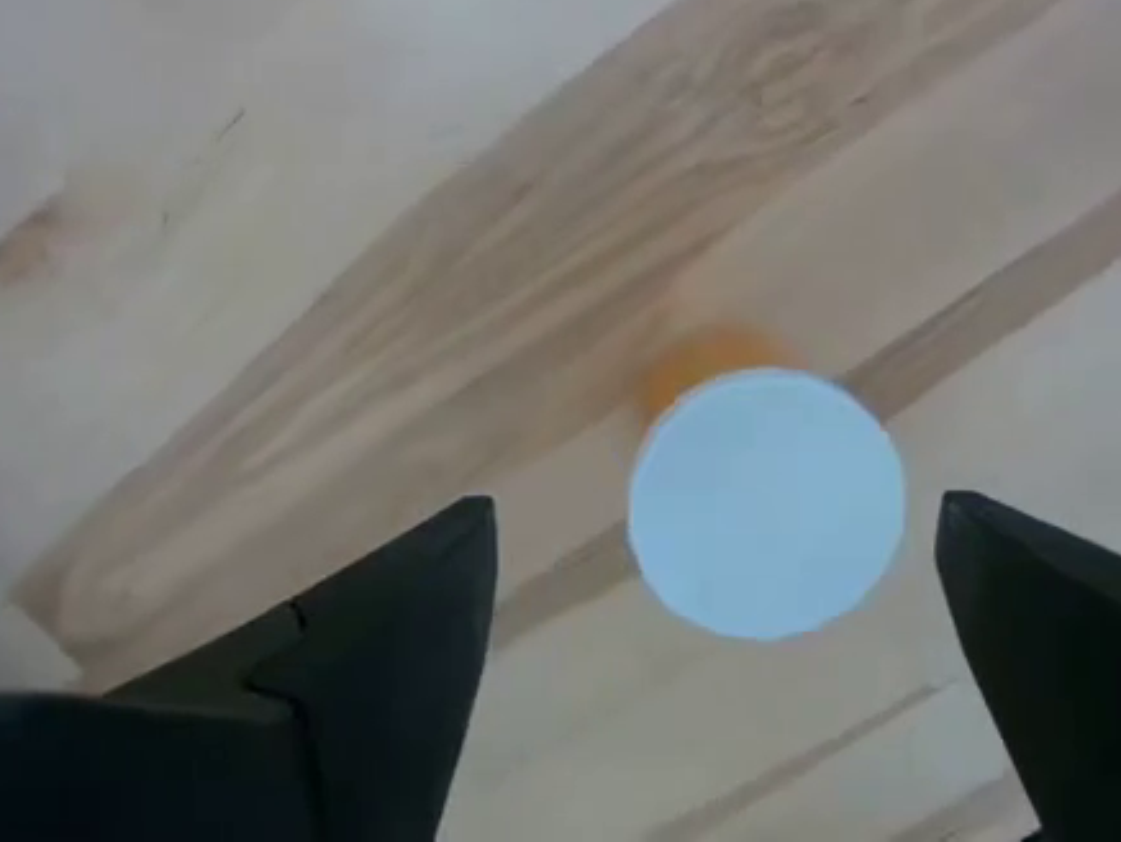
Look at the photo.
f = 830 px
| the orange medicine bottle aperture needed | 4.3cm |
